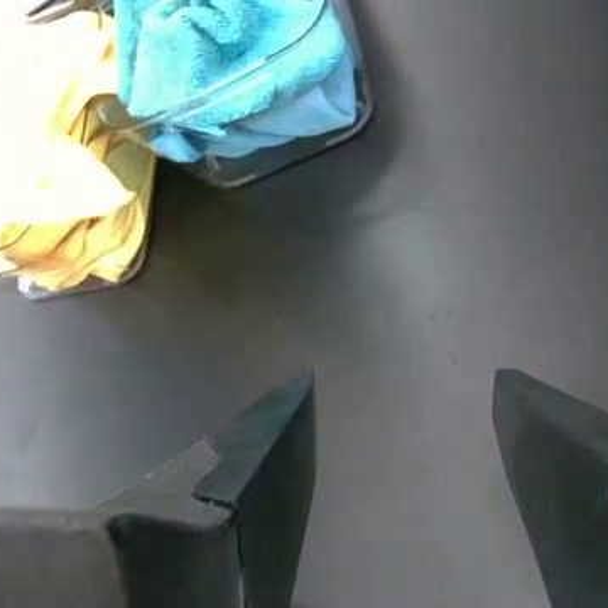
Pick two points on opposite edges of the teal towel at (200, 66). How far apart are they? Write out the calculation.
Actual size: about 13.6 cm
Edge pixels: (119, 66), (335, 66)
Apparent size = 335 - 119 = 216 px
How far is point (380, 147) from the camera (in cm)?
38.7
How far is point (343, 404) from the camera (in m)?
0.34
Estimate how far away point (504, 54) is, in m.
0.37
